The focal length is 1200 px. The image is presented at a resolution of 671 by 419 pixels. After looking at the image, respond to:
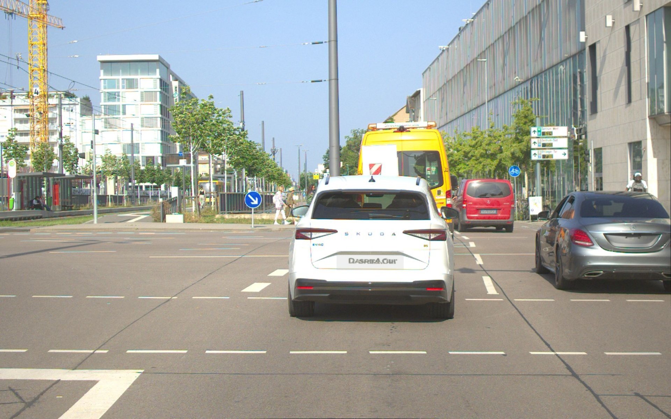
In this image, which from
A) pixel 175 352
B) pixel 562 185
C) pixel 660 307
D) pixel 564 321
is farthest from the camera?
pixel 562 185

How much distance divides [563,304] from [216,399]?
25.7ft

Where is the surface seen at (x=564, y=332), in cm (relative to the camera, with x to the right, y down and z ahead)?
(240, 131, 1244)

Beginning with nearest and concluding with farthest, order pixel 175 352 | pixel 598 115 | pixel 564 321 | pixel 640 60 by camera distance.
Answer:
pixel 175 352
pixel 564 321
pixel 640 60
pixel 598 115

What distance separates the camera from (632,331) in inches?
494

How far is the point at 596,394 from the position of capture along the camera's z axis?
8.87m

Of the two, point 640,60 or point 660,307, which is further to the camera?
point 640,60

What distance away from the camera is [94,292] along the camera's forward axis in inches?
640

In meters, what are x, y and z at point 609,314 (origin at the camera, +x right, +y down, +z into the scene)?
(3.29, 1.29, 14.25)

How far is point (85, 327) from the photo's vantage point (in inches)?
498

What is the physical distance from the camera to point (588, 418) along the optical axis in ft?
26.1

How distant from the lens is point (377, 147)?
23.2 m

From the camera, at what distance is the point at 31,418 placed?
7.84 m

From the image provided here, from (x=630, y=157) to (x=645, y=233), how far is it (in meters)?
43.6

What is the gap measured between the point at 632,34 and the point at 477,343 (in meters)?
48.3

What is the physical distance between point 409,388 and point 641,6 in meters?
49.5

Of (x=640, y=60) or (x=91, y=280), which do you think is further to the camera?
(x=640, y=60)

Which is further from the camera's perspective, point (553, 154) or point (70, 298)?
point (553, 154)

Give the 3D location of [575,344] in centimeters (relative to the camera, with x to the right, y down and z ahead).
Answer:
(233, 133, 1152)

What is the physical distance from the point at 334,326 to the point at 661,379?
13.8ft

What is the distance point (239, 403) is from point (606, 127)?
56.8 meters

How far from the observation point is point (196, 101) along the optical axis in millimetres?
54491

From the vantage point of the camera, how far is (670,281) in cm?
1580
